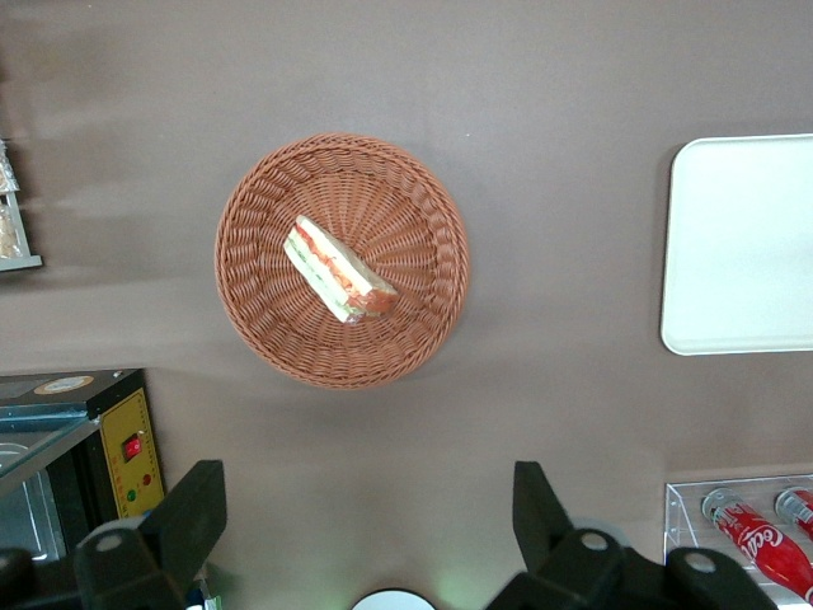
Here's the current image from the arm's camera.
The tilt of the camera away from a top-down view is 12°.
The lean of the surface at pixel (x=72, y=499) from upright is 88°.
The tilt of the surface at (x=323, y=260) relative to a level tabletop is 39°.
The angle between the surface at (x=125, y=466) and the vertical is 0°.
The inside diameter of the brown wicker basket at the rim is 27.6 cm.
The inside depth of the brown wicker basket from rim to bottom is 4.2 cm.
